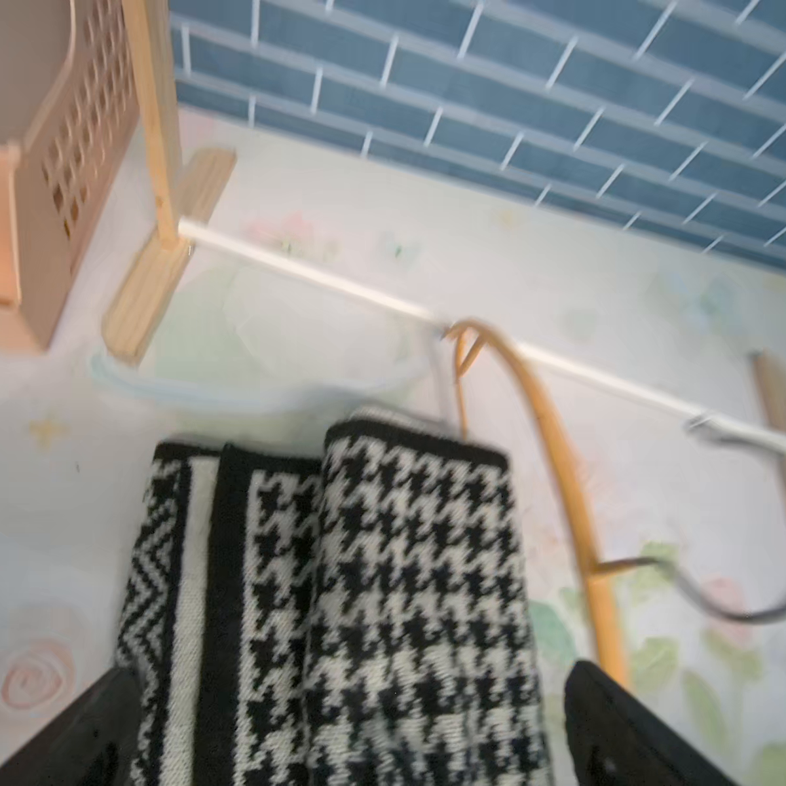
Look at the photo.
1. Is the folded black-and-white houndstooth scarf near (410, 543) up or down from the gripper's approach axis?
down
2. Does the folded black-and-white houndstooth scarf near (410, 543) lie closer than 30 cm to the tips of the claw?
yes
